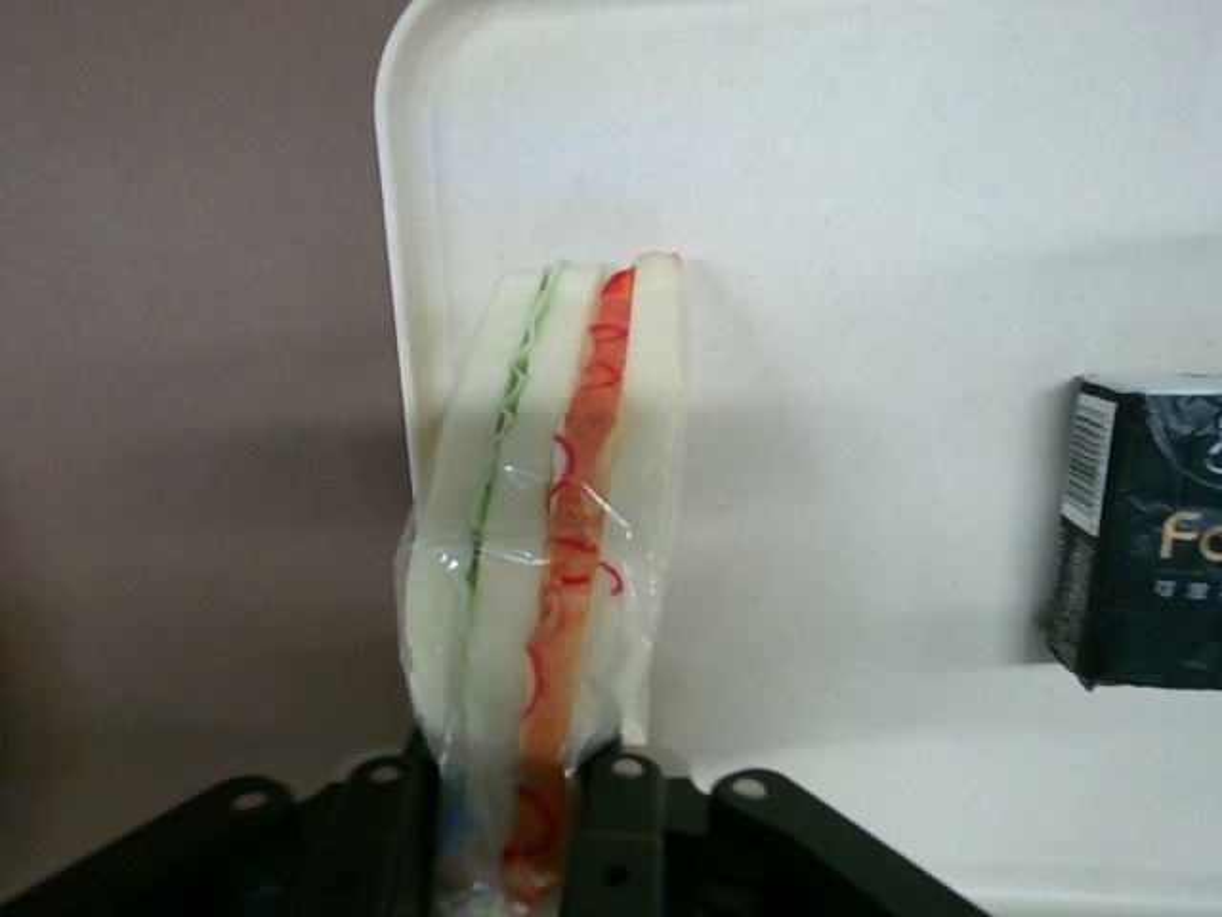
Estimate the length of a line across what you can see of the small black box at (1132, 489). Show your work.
Physical size ≈ 7.3 cm
Opposite edges: (1132, 377), (1132, 686)
Size in the image = 686 - 377 = 309 px
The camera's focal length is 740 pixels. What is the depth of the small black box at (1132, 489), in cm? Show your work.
Depth = focal length * physical size / size in the image = 740 * 7.3 / 309 = 17.5 cm
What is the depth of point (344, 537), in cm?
22.0
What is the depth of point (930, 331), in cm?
18.7
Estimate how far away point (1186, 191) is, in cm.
17.4
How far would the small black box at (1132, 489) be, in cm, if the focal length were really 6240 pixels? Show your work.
Depth = focal length * physical size / size in the image = 6240 * 7.3 / 309 = 147.4 cm
